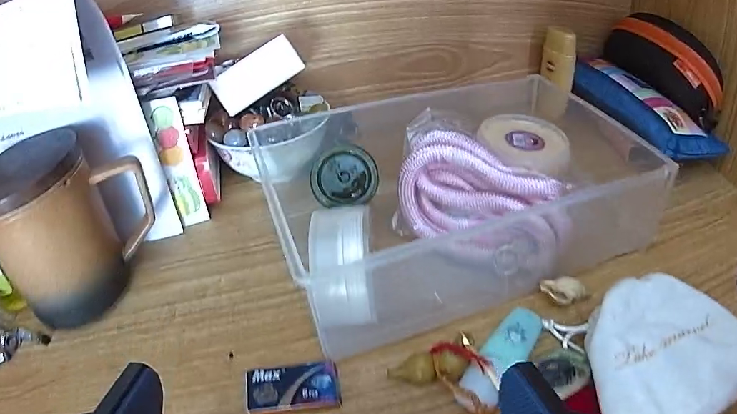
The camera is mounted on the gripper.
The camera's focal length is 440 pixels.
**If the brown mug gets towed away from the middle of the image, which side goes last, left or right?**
right

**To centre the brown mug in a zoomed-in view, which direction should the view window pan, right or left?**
left

